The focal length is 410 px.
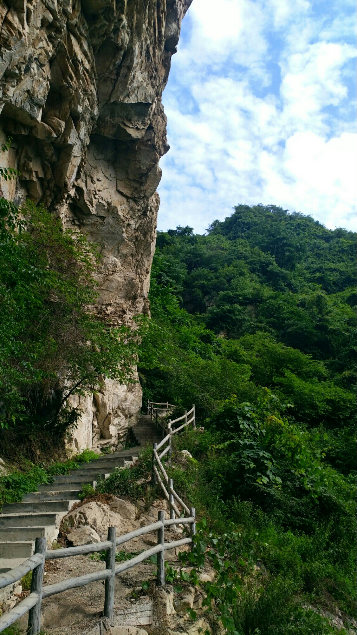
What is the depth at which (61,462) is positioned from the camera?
1027cm

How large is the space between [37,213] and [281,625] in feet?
32.7

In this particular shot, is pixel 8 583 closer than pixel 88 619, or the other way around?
pixel 8 583

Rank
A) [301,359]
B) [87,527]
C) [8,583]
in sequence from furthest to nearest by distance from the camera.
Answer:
[301,359] > [87,527] > [8,583]

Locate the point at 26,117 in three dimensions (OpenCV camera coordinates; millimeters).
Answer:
(-3676, -4819, 9914)

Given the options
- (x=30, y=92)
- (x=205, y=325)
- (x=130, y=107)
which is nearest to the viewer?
(x=30, y=92)

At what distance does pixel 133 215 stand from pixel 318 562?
1322 cm

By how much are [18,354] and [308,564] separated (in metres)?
5.98

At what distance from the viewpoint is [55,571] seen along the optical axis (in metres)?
5.02

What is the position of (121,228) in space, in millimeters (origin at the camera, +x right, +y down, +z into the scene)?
(-2194, -3459, 15891)

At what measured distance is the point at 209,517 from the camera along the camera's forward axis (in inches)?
292

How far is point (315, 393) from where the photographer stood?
16844 millimetres

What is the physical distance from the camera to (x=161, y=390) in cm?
1989

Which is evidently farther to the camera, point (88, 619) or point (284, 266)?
point (284, 266)

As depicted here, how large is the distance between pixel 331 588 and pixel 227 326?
26180 mm

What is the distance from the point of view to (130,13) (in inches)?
489

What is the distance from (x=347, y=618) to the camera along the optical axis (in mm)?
6594

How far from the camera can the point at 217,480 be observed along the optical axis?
30.3ft

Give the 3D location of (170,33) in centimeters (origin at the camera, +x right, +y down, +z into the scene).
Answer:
(-31, -1121, 1622)

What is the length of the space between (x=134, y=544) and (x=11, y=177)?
8.28 meters

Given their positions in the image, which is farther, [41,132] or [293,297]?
[293,297]

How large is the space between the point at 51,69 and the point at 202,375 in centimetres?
1171

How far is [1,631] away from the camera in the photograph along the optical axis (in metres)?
2.54
